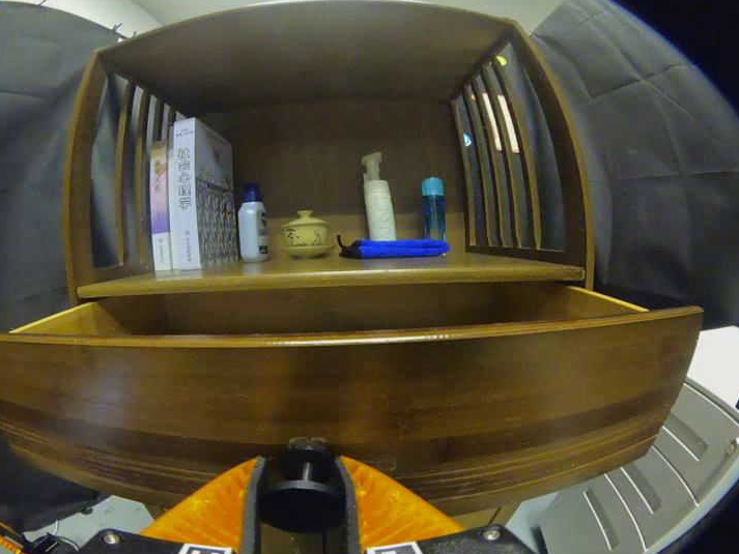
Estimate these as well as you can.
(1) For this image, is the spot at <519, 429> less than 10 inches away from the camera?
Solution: Yes.
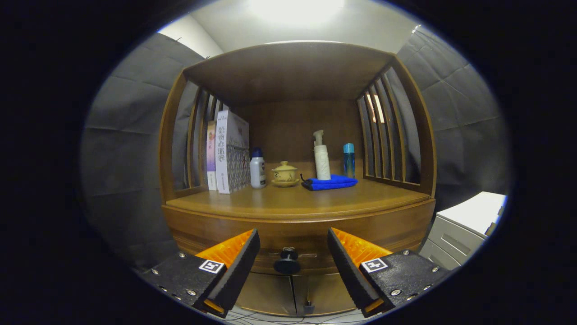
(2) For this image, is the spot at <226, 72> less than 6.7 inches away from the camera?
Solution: No.
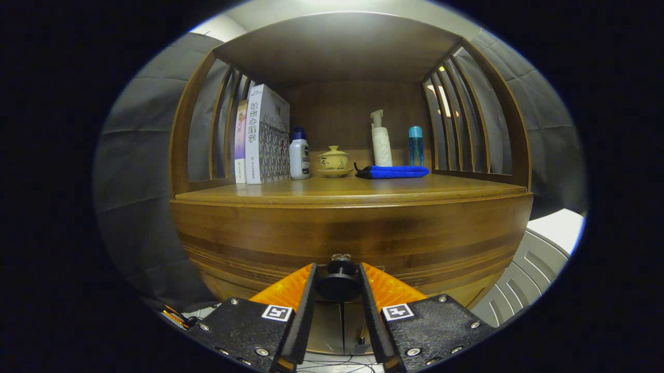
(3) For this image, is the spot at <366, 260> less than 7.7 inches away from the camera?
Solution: Yes.
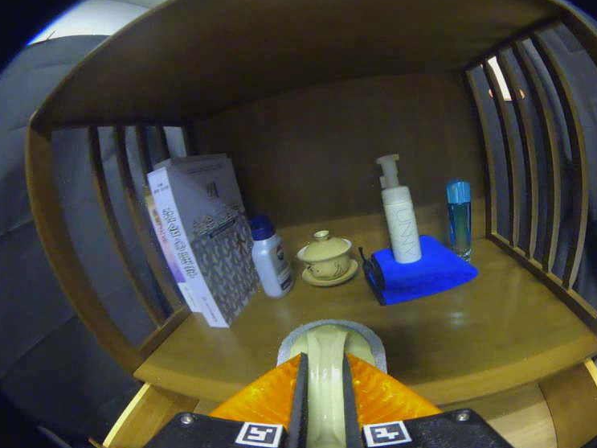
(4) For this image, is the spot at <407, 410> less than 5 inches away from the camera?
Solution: Yes.
